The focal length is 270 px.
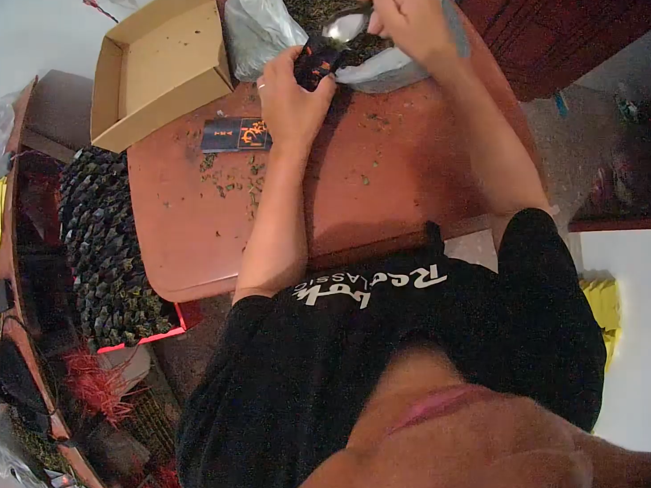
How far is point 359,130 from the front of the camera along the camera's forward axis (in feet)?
1.28

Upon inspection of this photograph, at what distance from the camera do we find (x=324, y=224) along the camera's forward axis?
1.294 ft

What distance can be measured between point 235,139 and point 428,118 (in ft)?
1.00

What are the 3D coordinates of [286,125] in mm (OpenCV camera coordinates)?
(-46, -141, 303)

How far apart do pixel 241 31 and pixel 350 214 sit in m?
0.34

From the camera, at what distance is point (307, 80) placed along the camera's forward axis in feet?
1.04

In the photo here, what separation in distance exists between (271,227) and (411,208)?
202 mm

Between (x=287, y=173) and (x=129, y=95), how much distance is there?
438mm

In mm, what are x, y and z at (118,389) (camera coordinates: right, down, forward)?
(-838, 588, 751)

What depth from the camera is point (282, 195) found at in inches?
12.91

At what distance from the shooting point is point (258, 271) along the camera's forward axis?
1.124 ft

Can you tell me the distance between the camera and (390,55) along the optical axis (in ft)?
1.06

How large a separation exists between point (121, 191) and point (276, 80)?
17.70 inches

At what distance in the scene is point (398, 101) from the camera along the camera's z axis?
15.20 inches

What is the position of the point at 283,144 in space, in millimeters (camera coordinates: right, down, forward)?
(-50, -120, 314)

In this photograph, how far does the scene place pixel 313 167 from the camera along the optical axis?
1.299 ft

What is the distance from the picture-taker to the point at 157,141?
410mm
